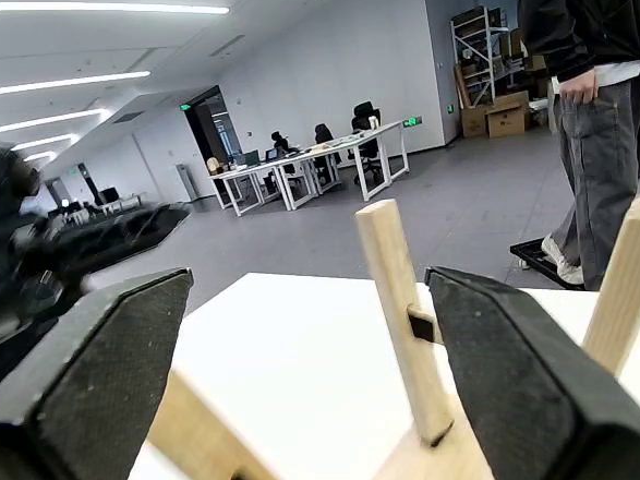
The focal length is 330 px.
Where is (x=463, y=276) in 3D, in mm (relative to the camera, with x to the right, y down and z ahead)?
(37, 9, 86)

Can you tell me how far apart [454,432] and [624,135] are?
124.5 cm

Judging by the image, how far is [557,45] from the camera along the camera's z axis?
101.6 cm

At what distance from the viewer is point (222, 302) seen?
777 millimetres

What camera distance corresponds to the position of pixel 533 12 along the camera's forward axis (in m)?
1.01

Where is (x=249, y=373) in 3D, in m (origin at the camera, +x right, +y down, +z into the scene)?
(-0.111, 0.210, 0.507)

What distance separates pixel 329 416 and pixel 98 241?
32.1cm

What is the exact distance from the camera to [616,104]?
1.05 meters

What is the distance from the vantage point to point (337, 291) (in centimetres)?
66.2

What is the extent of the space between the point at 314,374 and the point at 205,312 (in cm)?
39.2

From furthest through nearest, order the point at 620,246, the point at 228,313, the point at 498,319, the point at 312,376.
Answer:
the point at 228,313
the point at 312,376
the point at 620,246
the point at 498,319

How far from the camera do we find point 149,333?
75 mm

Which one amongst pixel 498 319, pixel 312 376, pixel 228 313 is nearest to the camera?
pixel 498 319

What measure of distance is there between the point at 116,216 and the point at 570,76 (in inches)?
51.86

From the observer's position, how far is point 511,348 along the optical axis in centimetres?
6.2

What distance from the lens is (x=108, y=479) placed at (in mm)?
59

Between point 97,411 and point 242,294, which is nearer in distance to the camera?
point 97,411

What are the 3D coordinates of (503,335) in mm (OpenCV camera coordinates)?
(35, 19, 64)

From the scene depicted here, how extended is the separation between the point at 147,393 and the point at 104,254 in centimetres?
15.2

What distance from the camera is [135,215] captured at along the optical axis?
0.20m

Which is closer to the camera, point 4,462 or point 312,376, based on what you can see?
point 4,462

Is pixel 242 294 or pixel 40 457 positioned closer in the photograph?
pixel 40 457

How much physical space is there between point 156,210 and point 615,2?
141.0 centimetres
